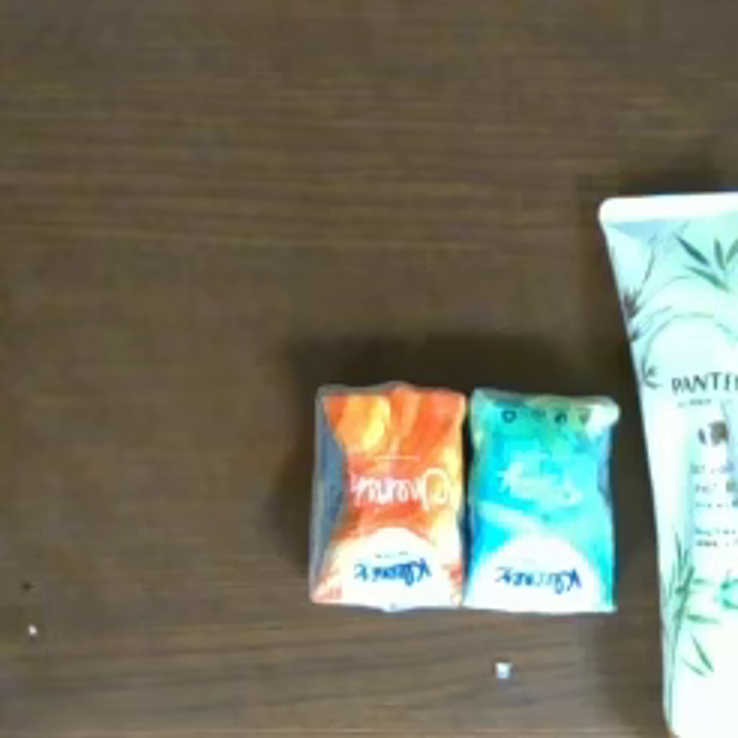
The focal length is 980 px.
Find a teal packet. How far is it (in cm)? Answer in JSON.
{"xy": [541, 436], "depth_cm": 32.5}
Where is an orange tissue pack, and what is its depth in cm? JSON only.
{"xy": [388, 460], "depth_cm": 32.7}
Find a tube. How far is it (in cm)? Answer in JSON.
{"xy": [715, 250], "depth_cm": 32.3}
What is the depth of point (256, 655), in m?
0.358
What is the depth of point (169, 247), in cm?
35.0
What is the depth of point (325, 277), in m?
0.352
